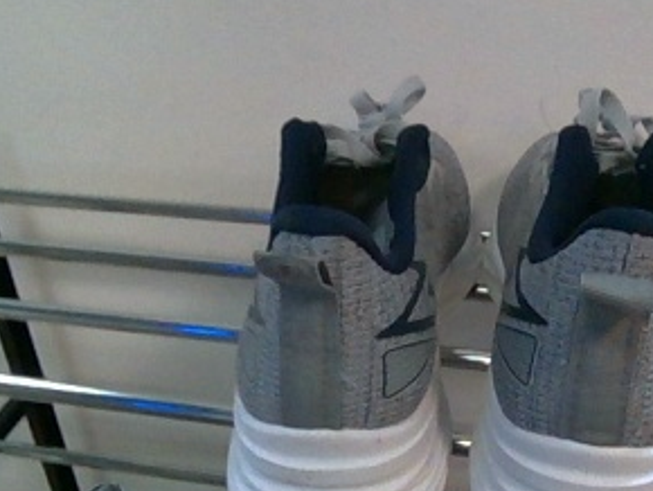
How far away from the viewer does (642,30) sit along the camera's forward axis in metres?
0.475

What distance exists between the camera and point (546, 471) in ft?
0.973

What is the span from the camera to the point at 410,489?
0.327 metres

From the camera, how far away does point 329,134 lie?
328 mm

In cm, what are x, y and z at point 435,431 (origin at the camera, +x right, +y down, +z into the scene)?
(4.2, 7.1, 33.7)

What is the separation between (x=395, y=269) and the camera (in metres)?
0.303

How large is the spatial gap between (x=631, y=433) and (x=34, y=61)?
449 mm

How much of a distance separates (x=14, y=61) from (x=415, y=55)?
10.10 inches

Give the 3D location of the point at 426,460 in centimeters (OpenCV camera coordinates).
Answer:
(3.8, 8.1, 33.2)

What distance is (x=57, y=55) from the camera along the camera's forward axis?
0.584 m

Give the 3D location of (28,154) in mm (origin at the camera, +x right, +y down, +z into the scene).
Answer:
(-195, -59, 624)

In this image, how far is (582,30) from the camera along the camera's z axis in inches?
19.05

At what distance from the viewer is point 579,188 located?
0.961 feet

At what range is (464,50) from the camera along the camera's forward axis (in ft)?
1.667

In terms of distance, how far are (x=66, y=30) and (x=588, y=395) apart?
0.417 meters

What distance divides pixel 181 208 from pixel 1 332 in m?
0.172
